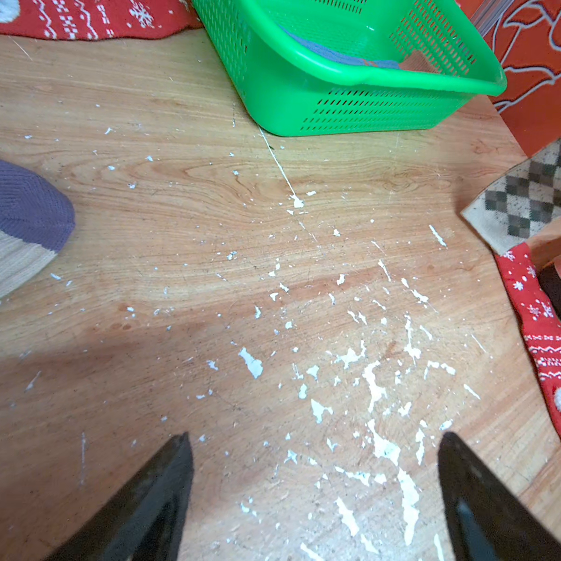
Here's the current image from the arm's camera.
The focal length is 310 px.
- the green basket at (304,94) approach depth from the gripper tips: 221 millimeters
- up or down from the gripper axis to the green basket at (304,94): up
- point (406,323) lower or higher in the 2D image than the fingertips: higher
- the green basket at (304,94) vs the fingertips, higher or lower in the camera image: higher
